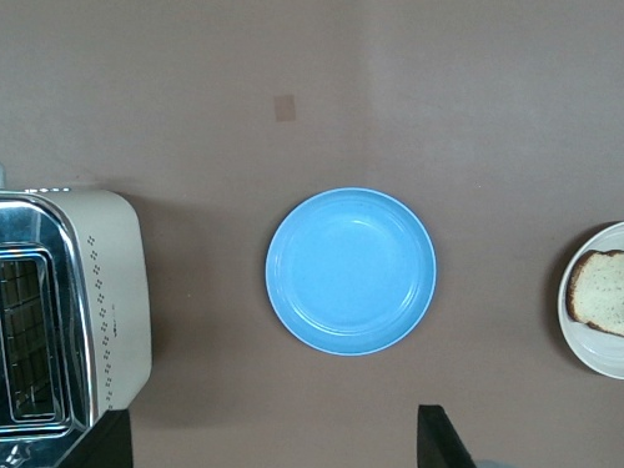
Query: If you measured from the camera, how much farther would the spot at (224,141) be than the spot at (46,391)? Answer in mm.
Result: approximately 141 millimetres
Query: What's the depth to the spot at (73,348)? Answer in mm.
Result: approximately 406 millimetres
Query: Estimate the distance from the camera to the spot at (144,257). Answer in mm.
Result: approximately 575 millimetres
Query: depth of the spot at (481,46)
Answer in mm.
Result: approximately 561 millimetres
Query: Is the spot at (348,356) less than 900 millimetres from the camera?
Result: yep
